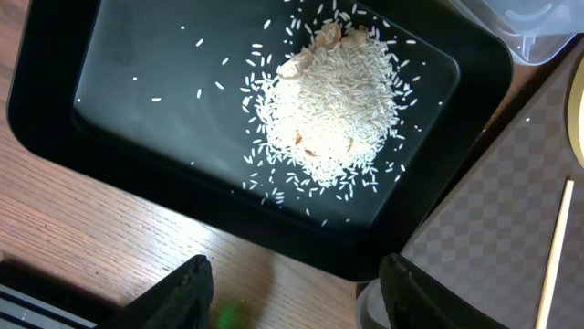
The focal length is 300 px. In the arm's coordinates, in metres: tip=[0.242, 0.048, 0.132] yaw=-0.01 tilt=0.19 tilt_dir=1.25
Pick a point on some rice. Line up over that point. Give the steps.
Rice: at (328, 100)
Going straight down, the gripper lands at: (282, 159)
Error right in the picture ≈ 0.033 m
Error up in the picture ≈ 0.044 m
Picture right, in the arm's axes = (cos(yaw), sin(yaw)) = (cos(-0.01), sin(-0.01)) = (1.000, -0.010)
Picture up, in the arm's axes = (-sin(yaw), cos(yaw)) = (0.010, 1.000)
Move = error right × picture right + error up × picture up = 0.033 × (1.000, -0.010) + 0.044 × (0.010, 1.000) = (0.033, 0.044) m
Goal = tip + move = (0.242, 0.048) + (0.033, 0.044) = (0.275, 0.092) m
Length of the move = √(0.033² + 0.044²) = 0.055 m
Already lined up (within 0.02 m)? 0.055 ≥ 0.02, so no
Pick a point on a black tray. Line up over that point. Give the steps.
Black tray: at (109, 109)
Going straight down, the gripper lands at: (282, 159)
Error right in the picture ≈ -0.126 m
Error up in the picture ≈ 0.038 m
Picture right, in the arm's axes = (cos(yaw), sin(yaw)) = (cos(-0.01), sin(-0.01)) = (1.000, -0.010)
Picture up, in the arm's axes = (-sin(yaw), cos(yaw)) = (0.010, 1.000)
Move = error right × picture right + error up × picture up = -0.126 × (1.000, -0.010) + 0.038 × (0.010, 1.000) = (-0.126, 0.039) m
Goal = tip + move = (0.242, 0.048) + (-0.126, 0.039) = (0.116, 0.087) m
Length of the move = √((-0.126)² + 0.039²) = 0.132 m
Already lined up (within 0.02 m)? 0.132 ≥ 0.02, so no
